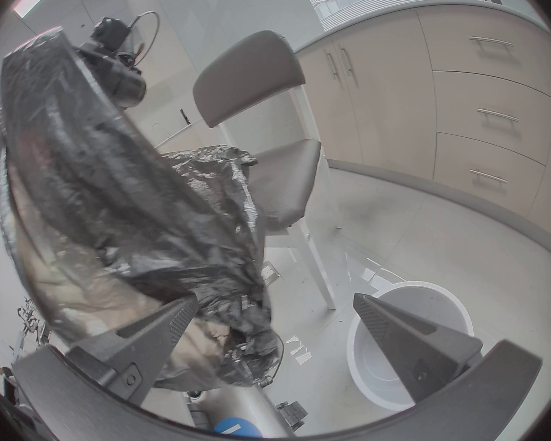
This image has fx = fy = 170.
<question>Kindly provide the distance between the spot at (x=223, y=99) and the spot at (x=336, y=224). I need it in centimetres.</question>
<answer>I get 68.4 cm.</answer>
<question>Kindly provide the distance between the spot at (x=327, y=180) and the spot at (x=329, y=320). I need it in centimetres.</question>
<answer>I get 48.9 cm.</answer>
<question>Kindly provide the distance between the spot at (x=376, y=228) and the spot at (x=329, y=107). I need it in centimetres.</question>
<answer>I get 64.8 cm.</answer>
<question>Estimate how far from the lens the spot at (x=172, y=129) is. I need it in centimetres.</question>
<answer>Somewhere near 181.0 cm.</answer>
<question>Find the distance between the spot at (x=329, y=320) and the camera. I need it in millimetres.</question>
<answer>Maybe 480 mm.</answer>
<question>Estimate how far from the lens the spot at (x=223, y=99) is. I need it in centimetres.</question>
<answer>Close to 45.9 cm.</answer>
